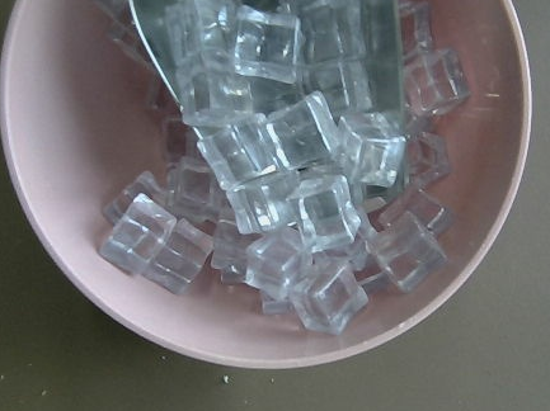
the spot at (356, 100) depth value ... 234 millimeters
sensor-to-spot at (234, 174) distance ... 235 millimeters
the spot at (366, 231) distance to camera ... 248 millimeters
